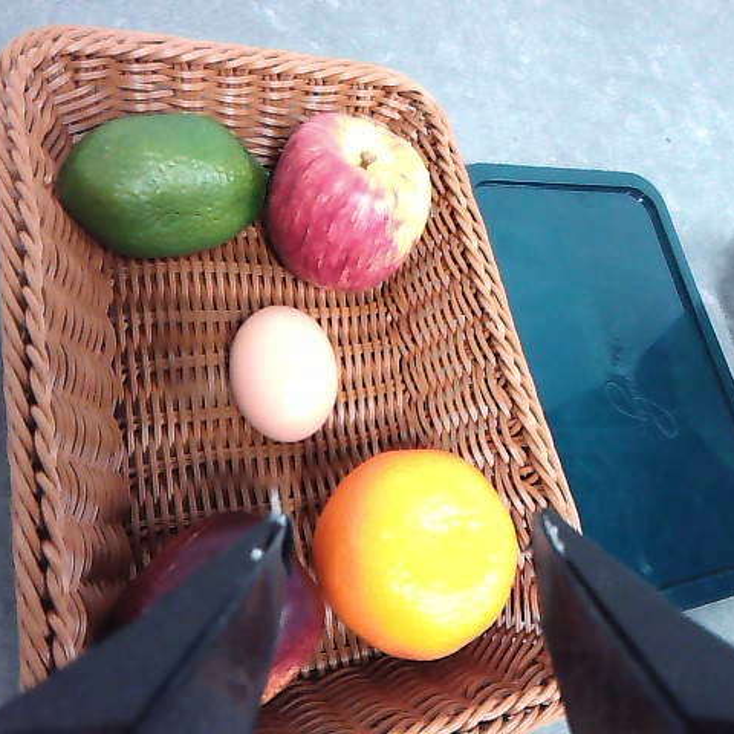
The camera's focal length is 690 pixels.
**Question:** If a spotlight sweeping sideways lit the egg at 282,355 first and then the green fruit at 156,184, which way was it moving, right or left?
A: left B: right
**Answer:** A

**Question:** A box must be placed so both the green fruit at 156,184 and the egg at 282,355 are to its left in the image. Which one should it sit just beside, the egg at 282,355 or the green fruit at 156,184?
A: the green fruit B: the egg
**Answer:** B

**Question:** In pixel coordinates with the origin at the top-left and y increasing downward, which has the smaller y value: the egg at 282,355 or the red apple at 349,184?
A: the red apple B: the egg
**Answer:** A

